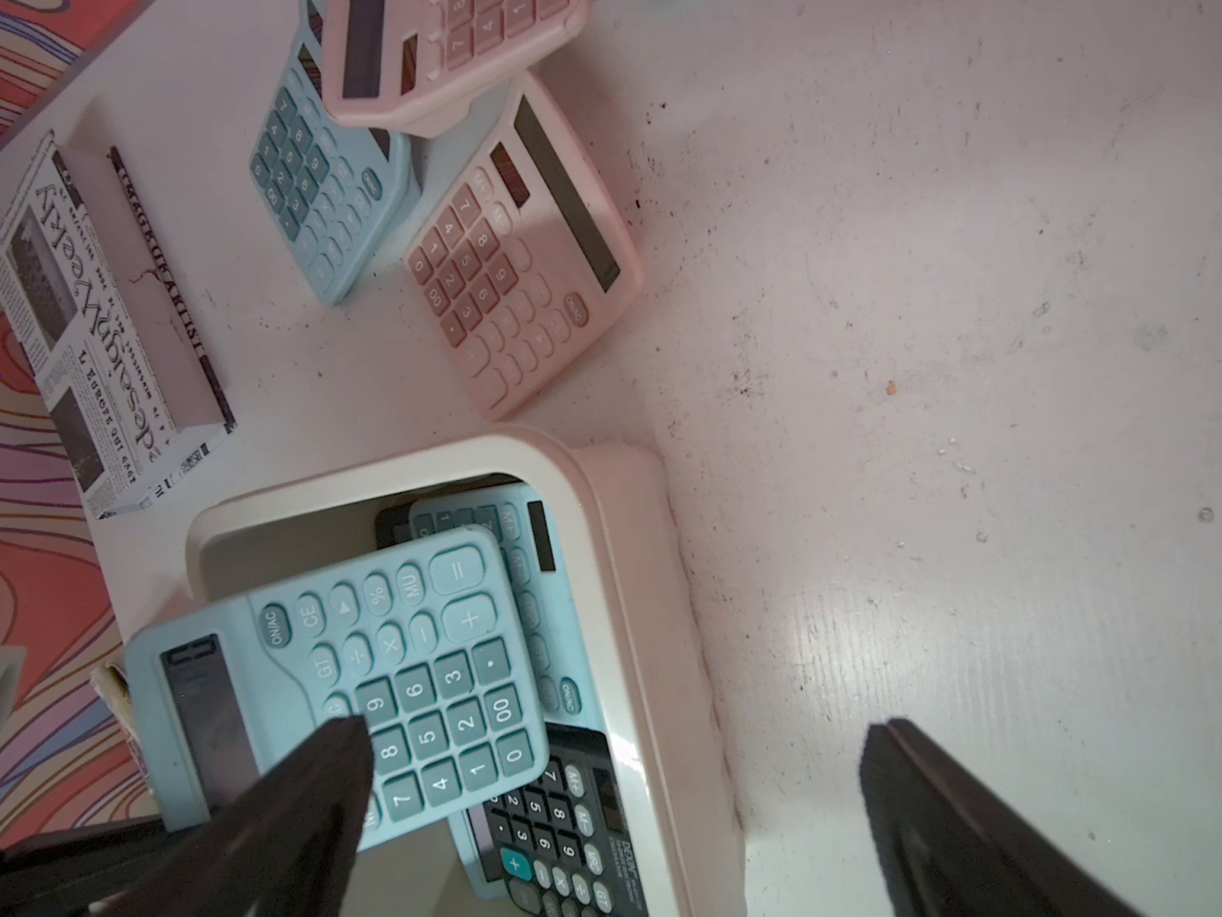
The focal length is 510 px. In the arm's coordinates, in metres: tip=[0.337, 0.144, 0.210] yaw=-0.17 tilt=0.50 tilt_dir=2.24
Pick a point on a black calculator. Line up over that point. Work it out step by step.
Black calculator: at (560, 817)
Going straight down, the gripper lands at: (768, 508)
Error right in the image ≈ -0.098 m
Error up in the image ≈ -0.164 m
Image right, in the arm's axes = (cos(yaw), sin(yaw)) = (cos(-0.17), sin(-0.17)) = (0.986, -0.169)
Image up, in the arm's axes = (-sin(yaw), cos(yaw)) = (0.169, 0.986)
Move = error right × image right + error up × image up = -0.098 × (0.986, -0.169) + (-0.164) × (0.169, 0.986) = (-0.124, -0.145) m
New position = tip + move = (0.337, 0.144) + (-0.124, -0.145) = (0.213, -0.001) m
Distance to move = √((-0.124)² + (-0.145)²) = 0.191 m
Lined up to begin with (within 0.02 m)? 0.191 ≥ 0.02, so no
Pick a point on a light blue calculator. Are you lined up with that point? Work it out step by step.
Light blue calculator: at (362, 675)
Going straight down, the gripper lands at: (768, 508)
Error right in the image ≈ -0.163 m
Error up in the image ≈ -0.063 m
Image right, in the arm's axes = (cos(yaw), sin(yaw)) = (cos(-0.17), sin(-0.17)) = (0.986, -0.169)
Image up, in the arm's axes = (-sin(yaw), cos(yaw)) = (0.169, 0.986)
Move = error right × image right + error up × image up = -0.163 × (0.986, -0.169) + (-0.063) × (0.169, 0.986) = (-0.171, -0.035) m
New position = tip + move = (0.337, 0.144) + (-0.171, -0.035) = (0.166, 0.109) m
Distance to move = √((-0.171)² + (-0.035)²) = 0.175 m
Lined up (within 0.02 m)? 0.175 ≥ 0.02, so no
